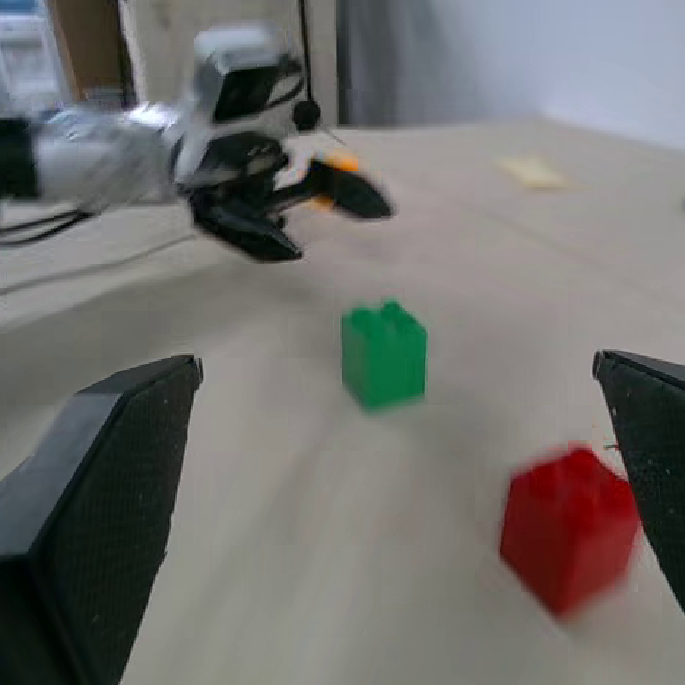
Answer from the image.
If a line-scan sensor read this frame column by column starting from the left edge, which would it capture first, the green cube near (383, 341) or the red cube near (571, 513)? The green cube.
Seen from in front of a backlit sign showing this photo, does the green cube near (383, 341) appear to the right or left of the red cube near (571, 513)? Left.
